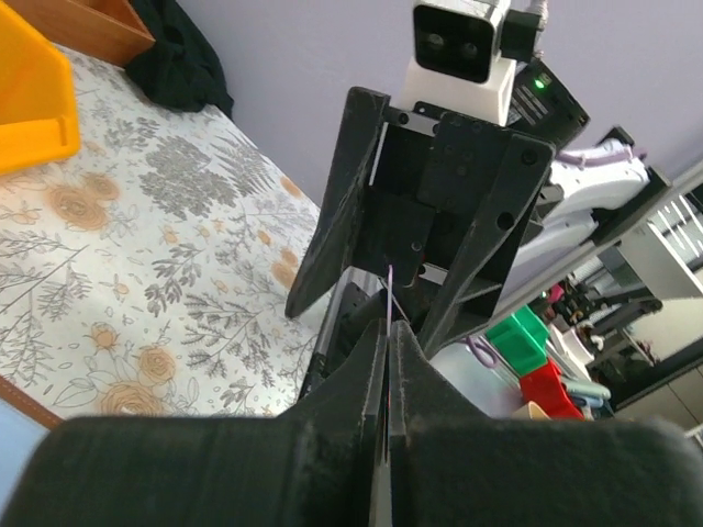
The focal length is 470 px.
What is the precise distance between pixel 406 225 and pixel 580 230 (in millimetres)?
356

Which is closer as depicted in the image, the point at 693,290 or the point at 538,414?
the point at 538,414

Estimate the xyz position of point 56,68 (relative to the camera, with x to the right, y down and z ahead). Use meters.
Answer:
(-0.205, -0.136, 0.350)

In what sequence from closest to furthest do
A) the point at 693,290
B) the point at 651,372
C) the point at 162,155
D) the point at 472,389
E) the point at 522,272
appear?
the point at 162,155 < the point at 472,389 < the point at 522,272 < the point at 693,290 < the point at 651,372

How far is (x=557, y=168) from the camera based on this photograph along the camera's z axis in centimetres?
40.6

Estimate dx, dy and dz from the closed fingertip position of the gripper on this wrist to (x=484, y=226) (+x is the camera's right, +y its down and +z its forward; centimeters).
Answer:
(5.0, -3.7, 6.6)

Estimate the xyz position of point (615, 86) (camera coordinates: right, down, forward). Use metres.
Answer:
(0.410, -0.276, 0.693)

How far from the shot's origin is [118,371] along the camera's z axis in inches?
12.49

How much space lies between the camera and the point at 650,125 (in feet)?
2.339

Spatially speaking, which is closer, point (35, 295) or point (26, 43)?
point (35, 295)

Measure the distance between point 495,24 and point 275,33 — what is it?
59.9 centimetres

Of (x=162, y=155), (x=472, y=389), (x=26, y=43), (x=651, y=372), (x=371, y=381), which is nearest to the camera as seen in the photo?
(x=371, y=381)

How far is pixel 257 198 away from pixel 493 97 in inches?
16.79

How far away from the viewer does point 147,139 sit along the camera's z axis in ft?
1.703

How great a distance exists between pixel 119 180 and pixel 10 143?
12.2 cm

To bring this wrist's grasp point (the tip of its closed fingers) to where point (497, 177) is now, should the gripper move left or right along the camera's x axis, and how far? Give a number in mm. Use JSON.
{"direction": "right", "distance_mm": 57}

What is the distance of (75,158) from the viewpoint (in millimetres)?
418

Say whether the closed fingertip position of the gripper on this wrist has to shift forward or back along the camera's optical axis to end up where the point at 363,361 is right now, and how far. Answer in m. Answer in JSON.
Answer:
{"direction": "back", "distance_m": 0.044}

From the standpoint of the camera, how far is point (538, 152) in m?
0.215

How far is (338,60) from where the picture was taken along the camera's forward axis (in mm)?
734

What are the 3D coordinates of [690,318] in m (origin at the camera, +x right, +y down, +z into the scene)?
(3.524, 0.577, 4.548)

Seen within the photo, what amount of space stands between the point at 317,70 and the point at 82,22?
330mm

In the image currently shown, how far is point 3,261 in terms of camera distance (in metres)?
0.311

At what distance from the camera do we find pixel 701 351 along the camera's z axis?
436.8 cm

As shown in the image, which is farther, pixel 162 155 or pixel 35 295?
pixel 162 155

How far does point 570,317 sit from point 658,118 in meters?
0.803

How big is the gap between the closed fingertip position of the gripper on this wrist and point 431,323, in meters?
0.055
